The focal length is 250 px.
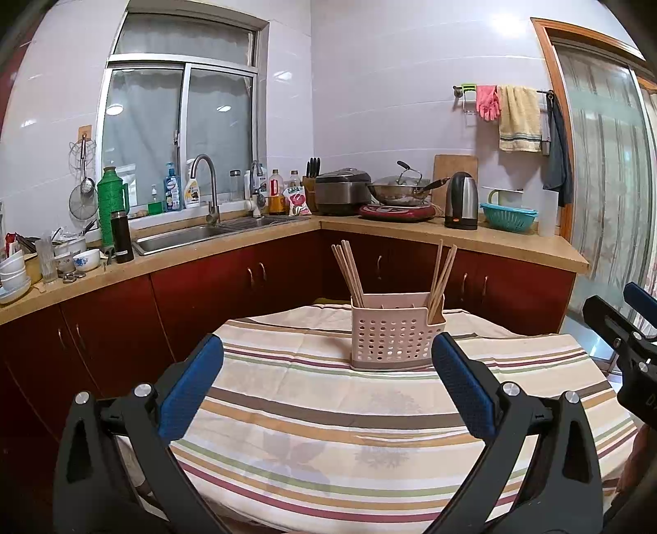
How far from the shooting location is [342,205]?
1244 millimetres

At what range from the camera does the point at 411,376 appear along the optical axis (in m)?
0.442

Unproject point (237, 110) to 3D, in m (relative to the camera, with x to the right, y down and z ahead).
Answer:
(-0.635, -1.079, 1.441)

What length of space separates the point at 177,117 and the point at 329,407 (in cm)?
165.9

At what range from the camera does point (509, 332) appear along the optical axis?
1.960 ft

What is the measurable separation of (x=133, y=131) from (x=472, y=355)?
1.824 m

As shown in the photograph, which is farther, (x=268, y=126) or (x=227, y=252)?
(x=268, y=126)

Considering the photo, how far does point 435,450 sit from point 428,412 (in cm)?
8.3

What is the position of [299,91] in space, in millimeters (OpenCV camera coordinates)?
(-218, -1314, 1573)

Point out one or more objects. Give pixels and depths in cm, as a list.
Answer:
- striped tablecloth (312, 415): 36.8 cm

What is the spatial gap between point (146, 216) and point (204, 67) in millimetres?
1018

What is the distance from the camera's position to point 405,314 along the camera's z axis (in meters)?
0.422

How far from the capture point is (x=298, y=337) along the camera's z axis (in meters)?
0.594

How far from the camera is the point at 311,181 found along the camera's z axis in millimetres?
1443

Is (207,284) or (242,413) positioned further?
(207,284)

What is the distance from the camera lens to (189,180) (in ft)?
3.947

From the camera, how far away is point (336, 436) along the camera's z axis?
0.324 meters

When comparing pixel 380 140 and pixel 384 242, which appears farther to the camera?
pixel 380 140
